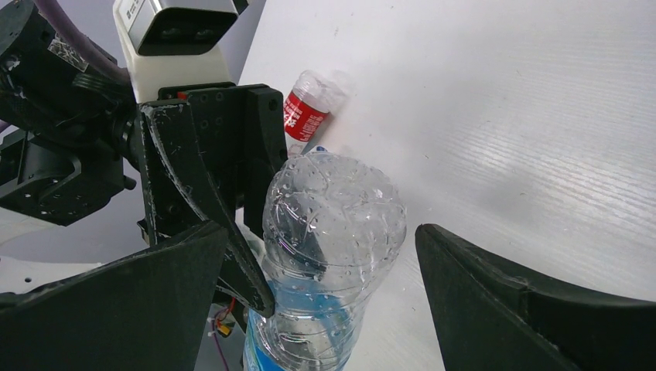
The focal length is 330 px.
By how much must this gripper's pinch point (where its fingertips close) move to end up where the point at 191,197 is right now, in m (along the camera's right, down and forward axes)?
(-0.065, -0.011, 0.019)

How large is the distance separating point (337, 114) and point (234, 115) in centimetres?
30.3

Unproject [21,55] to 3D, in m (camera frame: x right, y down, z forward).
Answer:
(-0.159, -0.067, 0.173)

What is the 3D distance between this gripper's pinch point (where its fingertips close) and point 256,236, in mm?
95

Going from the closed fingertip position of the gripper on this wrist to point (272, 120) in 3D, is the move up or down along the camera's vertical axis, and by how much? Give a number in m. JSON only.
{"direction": "up", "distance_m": 0.058}

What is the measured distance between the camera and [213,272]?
0.134m

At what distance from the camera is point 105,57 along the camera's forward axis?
0.693 feet

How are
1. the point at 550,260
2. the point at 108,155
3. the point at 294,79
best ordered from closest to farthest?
the point at 108,155 → the point at 550,260 → the point at 294,79

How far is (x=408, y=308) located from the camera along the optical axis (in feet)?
1.212

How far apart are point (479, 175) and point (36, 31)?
0.354m

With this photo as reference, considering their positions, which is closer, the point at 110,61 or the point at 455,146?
the point at 110,61

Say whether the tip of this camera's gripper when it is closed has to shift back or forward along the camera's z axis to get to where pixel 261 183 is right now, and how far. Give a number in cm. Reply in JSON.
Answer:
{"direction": "forward", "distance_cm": 6.4}

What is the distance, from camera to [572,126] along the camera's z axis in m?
0.284

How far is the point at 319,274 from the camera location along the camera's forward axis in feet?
0.454

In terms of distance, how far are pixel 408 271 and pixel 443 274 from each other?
0.273m

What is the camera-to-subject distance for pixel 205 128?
0.637ft

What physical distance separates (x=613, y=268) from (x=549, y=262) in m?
0.041

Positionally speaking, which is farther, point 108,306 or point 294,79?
point 294,79

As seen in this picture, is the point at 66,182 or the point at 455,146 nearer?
the point at 66,182

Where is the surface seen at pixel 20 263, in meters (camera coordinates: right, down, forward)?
(-0.367, 0.095, 0.397)

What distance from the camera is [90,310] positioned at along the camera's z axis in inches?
2.51

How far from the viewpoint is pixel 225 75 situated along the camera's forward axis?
0.204 m

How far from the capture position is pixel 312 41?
56.2cm

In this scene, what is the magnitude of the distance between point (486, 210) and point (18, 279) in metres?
0.523

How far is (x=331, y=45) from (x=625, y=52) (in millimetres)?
364

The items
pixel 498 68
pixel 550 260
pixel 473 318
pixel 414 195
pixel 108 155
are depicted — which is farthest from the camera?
pixel 414 195

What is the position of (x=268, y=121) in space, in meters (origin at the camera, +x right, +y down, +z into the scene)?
(-0.035, -0.039, 0.207)
